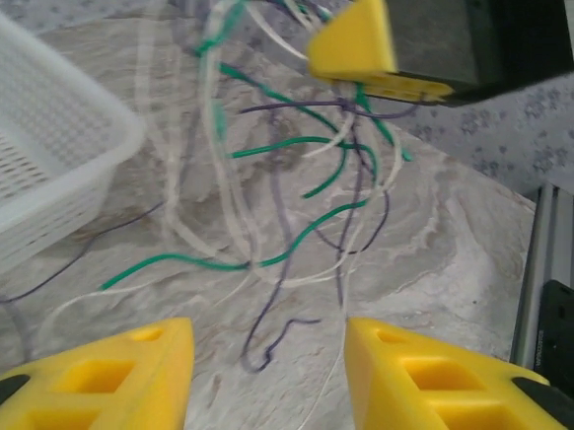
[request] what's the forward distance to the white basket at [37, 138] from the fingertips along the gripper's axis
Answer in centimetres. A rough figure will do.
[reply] 30 centimeters
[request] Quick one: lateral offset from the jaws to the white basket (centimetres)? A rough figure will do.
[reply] left by 23 centimeters
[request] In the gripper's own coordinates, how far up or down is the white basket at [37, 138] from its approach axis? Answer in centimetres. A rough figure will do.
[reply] down by 4 centimeters
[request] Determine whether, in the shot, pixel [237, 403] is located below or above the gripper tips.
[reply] below
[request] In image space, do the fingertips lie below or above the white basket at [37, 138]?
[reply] below
